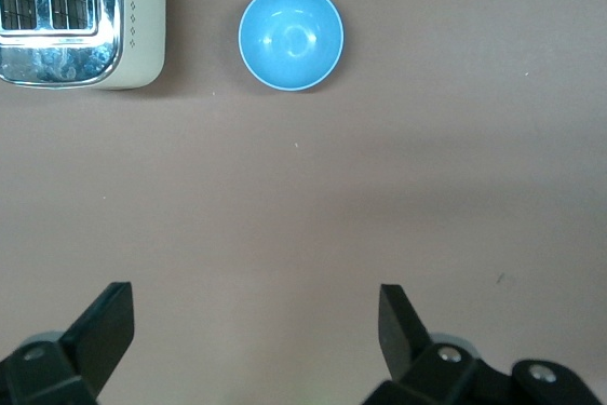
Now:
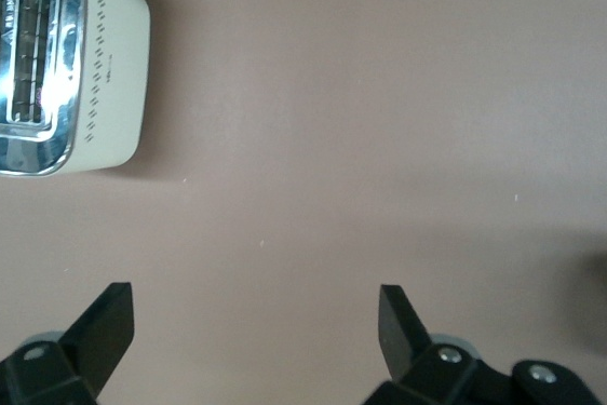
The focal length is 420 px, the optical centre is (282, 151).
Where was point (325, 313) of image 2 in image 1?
[360, 202]
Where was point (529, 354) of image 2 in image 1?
[541, 213]
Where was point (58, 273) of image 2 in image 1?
[97, 199]
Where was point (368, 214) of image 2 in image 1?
[393, 104]
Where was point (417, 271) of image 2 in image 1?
[440, 152]
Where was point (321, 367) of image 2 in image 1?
[360, 251]
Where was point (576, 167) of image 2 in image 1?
[575, 40]
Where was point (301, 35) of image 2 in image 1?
out of view
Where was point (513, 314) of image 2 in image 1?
[526, 180]
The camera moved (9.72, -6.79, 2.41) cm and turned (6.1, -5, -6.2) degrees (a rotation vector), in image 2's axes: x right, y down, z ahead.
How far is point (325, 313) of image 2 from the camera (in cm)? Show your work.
In image 1: (360, 202)
Lens distortion: small
Corrected for the turn = (360, 202) rotated by (-6.1, 5, 6.2) degrees = (392, 260)
Parallax in x = 392 - 325 = 67 px
Pixels from centre = 392 - 282 = 110 px
Depth = (focal length × move right - pixels from centre × move ahead) / parallax = (420 × 9.72 - 110 × 2.41) / 67 = (4082.4 - 265.1) / 67 = 3817.3 / 67 = 57.0 cm
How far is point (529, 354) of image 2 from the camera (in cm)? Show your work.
In image 1: (541, 213)
Lens distortion: small
Corrected for the turn = (541, 213) rotated by (-6.1, 5, 6.2) degrees = (591, 297)
Parallax in x = 591 - 529 = 62 px
Pixels from centre = 591 - 282 = 309 px
Depth = (focal length × move right - pixels from centre × move ahead) / parallax = (420 × 9.72 - 309 × 2.41) / 62 = (4082.4 - 744.69) / 62 = 3337.71 / 62 = 53.8 cm
